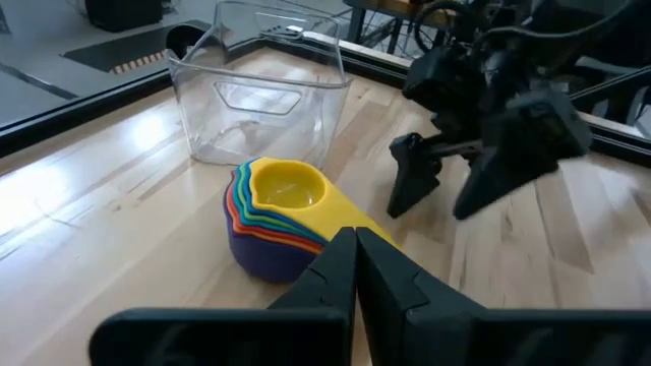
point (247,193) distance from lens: 219 mm
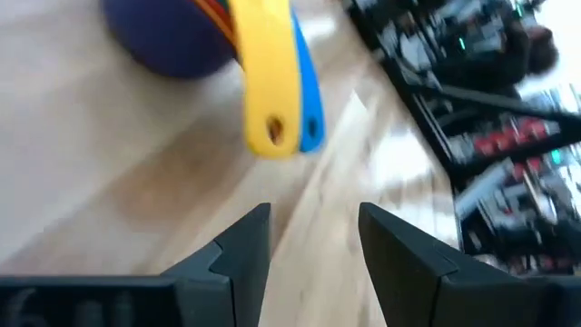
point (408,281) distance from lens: 72 mm
